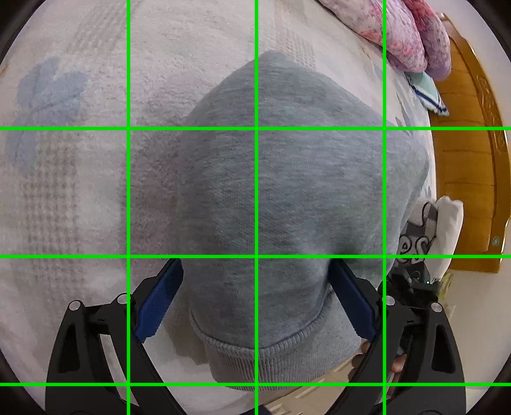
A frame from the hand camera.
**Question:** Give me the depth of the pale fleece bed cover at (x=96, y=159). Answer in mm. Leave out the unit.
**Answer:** 98

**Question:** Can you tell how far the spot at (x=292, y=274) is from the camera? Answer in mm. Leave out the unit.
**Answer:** 84

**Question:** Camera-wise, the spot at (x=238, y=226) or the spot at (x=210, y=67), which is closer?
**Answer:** spot at (x=238, y=226)

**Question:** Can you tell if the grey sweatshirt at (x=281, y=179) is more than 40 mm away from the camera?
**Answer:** yes

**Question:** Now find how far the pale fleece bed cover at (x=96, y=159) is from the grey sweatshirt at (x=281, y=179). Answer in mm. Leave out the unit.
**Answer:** 122

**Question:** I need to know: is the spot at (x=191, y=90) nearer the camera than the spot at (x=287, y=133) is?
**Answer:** no

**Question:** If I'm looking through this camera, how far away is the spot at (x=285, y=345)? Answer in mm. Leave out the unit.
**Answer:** 87

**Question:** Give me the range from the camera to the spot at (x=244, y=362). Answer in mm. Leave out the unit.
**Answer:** 84

